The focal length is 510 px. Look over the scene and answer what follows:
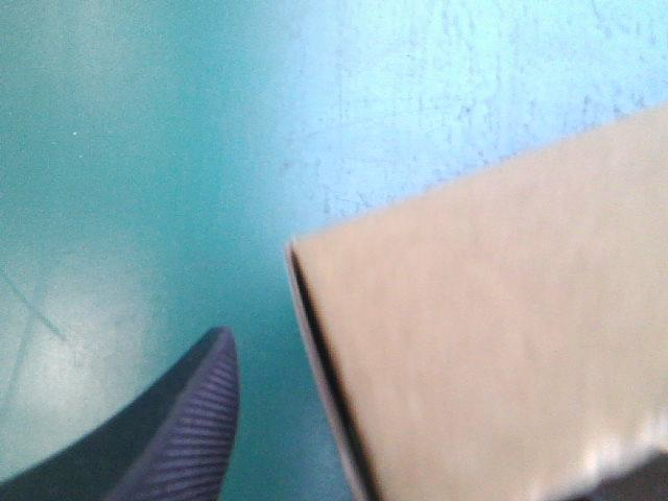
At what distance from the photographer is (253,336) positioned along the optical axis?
0.887ft

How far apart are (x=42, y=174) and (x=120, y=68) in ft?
0.228

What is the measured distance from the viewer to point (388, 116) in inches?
11.32

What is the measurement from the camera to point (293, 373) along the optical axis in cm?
27.0

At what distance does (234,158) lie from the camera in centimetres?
27.9

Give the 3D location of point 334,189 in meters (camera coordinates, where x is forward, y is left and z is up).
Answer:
(0.282, -0.003, 0.019)

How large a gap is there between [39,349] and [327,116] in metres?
0.191

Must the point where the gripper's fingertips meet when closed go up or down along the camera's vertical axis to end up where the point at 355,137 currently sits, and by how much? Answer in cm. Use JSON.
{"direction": "up", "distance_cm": 8.0}

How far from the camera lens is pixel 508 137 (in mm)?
291

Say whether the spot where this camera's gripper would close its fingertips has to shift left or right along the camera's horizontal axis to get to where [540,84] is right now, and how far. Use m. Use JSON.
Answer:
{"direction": "right", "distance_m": 0.118}

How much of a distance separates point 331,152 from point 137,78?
0.365 ft

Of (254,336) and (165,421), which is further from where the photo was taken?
(254,336)

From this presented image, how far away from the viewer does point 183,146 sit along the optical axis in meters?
0.278

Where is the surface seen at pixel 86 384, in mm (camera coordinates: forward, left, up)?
(262, 122, -80)

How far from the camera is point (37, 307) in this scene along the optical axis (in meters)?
0.264

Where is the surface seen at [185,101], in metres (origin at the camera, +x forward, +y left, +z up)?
(0.280, 0.078, 0.067)

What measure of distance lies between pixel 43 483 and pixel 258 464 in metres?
0.221

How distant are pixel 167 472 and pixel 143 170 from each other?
0.736 feet

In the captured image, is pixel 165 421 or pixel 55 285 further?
pixel 55 285

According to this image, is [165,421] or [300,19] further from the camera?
[300,19]

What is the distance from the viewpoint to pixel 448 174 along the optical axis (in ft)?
0.940

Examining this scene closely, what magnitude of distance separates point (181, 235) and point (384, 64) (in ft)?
0.481

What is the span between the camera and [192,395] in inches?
3.44

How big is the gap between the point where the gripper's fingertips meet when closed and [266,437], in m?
0.169

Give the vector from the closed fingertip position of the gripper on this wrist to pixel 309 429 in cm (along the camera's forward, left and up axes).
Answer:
(14.8, 1.2, -7.4)
